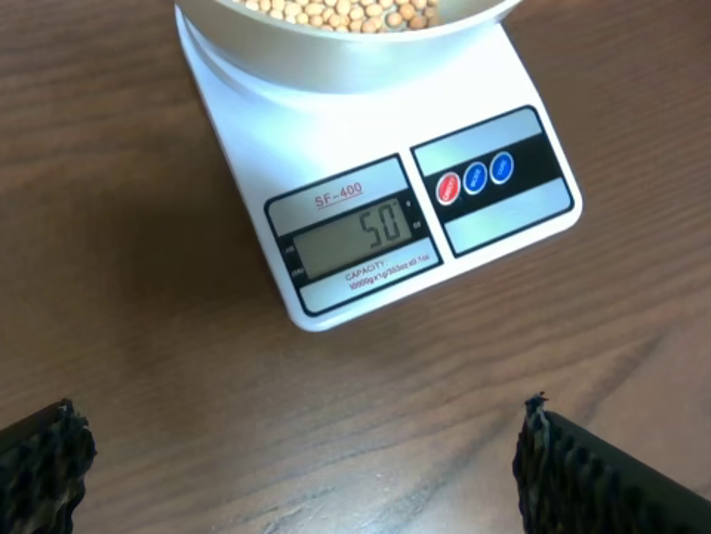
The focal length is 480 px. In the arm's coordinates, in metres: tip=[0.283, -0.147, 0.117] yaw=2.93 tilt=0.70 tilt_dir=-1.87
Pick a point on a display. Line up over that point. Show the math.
Display: pixel (368, 230)
Going straight down, the gripper lands at: (284, 408)
Offset right in the picture ~ 0.035 m
Offset up in the picture ~ 0.078 m
Picture right, in the arm's axes = (cos(yaw), sin(yaw)) = (cos(2.93), sin(2.93)) = (-0.978, 0.210)
Picture up, in the arm's axes = (-sin(yaw), cos(yaw)) = (-0.210, -0.978)
Move = offset right * picture right + offset up * picture up = 0.035 * (-0.978, 0.210) + 0.078 * (-0.210, -0.978) = (-0.051, -0.069) m
Target = tip + move = (0.283, -0.147) + (-0.051, -0.069) = (0.232, -0.216) m
Distance to move = sqrt((-0.051)**2 + (-0.069)**2) = 0.086 m
Lined up before moving (within 0.02 m)? 0.086 >= 0.02, so no
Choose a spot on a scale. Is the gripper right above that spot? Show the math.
Scale: pixel (408, 180)
Going straight down, the gripper lands at: (284, 408)
Offset right in the picture ~ 0.054 m
Offset up in the picture ~ 0.103 m
Picture right, in the arm's axes = (cos(yaw), sin(yaw)) = (cos(2.93), sin(2.93)) = (-0.978, 0.210)
Picture up, in the arm's axes = (-sin(yaw), cos(yaw)) = (-0.210, -0.978)
Move = offset right * picture right + offset up * picture up = 0.054 * (-0.978, 0.210) + 0.103 * (-0.210, -0.978) = (-0.074, -0.089) m
Target = tip + move = (0.283, -0.147) + (-0.074, -0.089) = (0.209, -0.236) m
Distance to move = sqrt((-0.074)**2 + (-0.089)**2) = 0.116 m
Lined up (within 0.02 m)? 0.116 >= 0.02, so no
